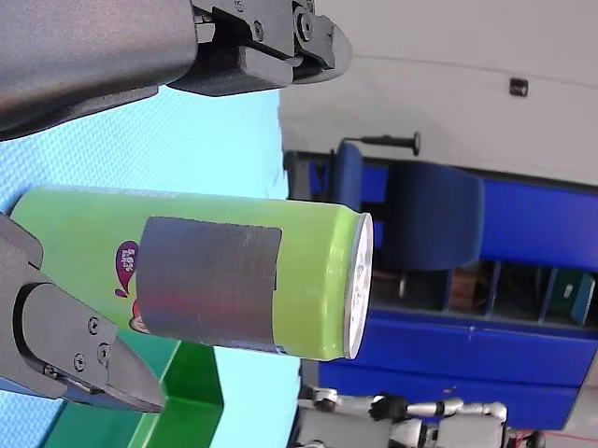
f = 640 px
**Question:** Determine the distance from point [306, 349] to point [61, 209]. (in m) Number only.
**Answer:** 0.11

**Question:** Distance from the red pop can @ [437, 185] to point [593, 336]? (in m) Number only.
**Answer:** Not visible.

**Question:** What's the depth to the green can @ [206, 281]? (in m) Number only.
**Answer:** 0.21

